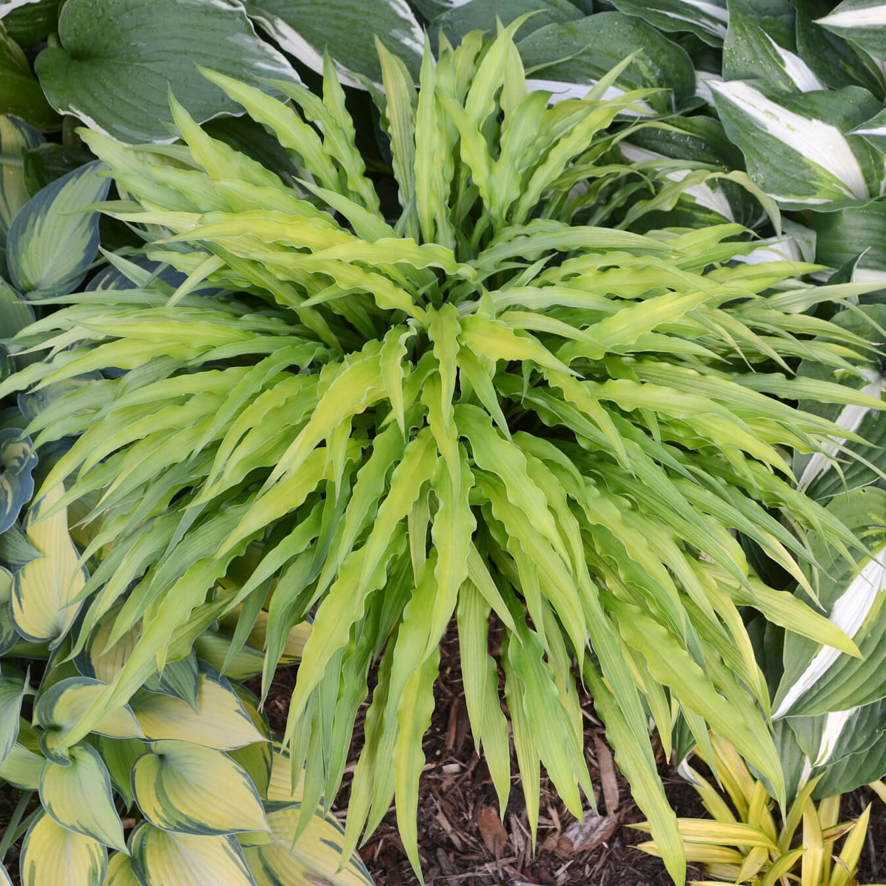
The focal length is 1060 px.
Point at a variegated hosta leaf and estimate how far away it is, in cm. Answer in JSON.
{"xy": [47, 576], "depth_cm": 76.3}
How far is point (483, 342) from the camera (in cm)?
64.6
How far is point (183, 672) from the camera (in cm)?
76.1
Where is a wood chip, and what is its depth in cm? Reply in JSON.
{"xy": [607, 775], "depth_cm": 90.1}
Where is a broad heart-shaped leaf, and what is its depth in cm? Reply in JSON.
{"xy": [602, 55], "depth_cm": 84.6}
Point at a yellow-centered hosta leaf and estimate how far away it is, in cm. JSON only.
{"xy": [196, 790], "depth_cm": 76.2}
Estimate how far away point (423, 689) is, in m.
0.694
